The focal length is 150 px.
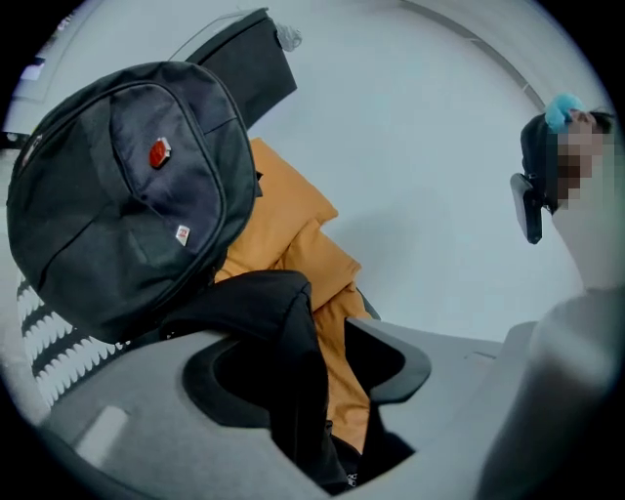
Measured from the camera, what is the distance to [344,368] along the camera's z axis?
0.291m

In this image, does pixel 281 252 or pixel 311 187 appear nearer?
pixel 281 252

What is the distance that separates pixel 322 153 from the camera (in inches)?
19.39

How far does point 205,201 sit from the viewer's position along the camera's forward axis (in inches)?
4.98

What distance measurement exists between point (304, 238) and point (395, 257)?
340 millimetres

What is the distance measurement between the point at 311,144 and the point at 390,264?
0.535m

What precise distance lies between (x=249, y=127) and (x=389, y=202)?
676 mm

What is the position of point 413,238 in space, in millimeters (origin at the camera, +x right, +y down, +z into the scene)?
(357, -29, 461)

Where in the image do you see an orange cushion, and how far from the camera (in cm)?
(292, 232), 36.3 cm

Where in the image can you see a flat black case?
(245, 60)

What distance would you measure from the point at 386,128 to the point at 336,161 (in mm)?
250

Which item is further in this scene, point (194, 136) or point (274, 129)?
point (274, 129)

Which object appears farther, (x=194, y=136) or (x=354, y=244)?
(x=354, y=244)

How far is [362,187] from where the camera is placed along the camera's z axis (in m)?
0.480

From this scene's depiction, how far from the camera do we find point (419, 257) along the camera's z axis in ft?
1.506

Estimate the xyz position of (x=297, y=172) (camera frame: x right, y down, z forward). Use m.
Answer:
(-0.049, -0.237, 0.436)

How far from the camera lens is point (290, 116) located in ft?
1.633

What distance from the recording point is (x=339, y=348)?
30.7 cm

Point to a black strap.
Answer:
(294, 392)

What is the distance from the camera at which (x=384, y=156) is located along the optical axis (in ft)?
1.496
